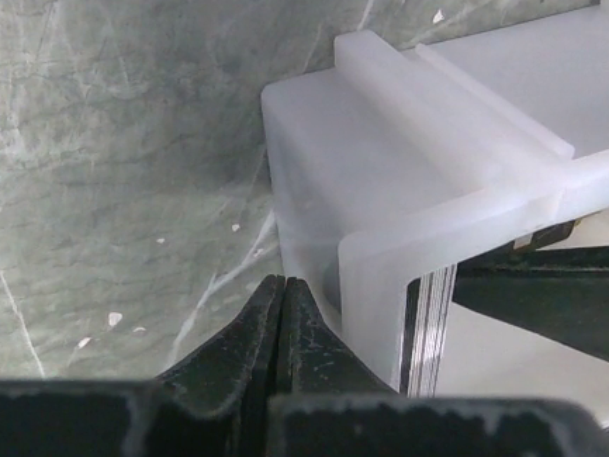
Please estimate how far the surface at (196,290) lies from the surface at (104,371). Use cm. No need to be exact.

4

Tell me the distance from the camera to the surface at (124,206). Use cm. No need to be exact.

15

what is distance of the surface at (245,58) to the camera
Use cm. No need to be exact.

14

